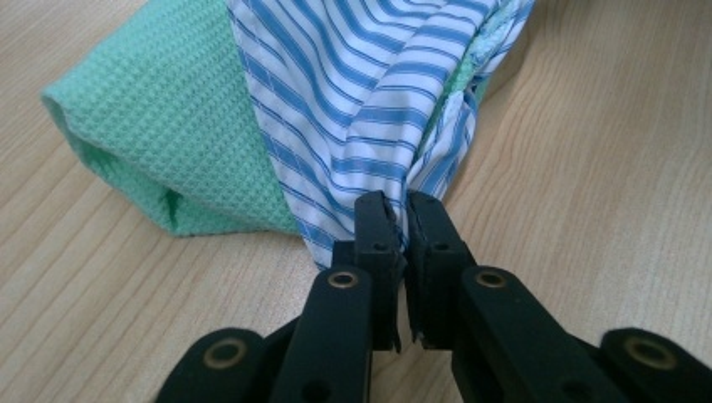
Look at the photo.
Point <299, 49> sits 10 centimetres from the camera.
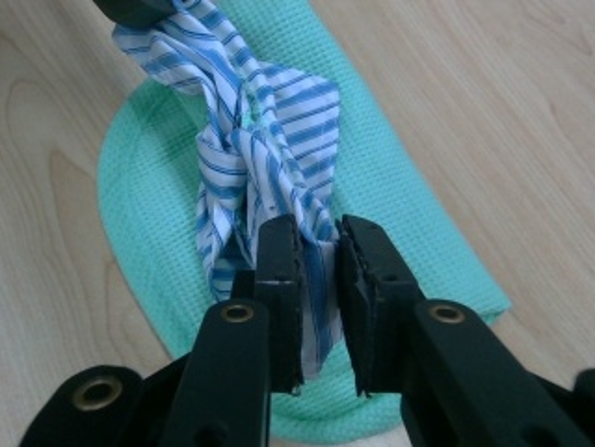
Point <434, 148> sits 20 centimetres from the camera.
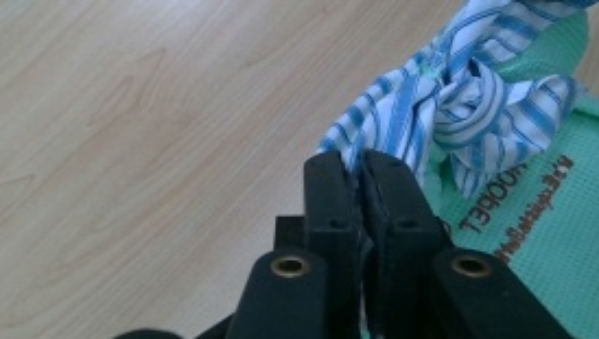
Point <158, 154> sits 24 centimetres from the camera.
